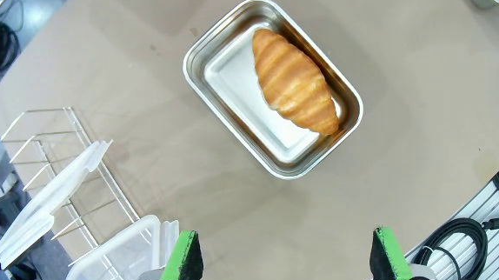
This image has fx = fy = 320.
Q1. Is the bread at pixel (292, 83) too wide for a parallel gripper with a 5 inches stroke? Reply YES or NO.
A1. NO.

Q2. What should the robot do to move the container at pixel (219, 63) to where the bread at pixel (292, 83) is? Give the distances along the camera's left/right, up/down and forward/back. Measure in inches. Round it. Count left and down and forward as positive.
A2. [-3, 1, -2]

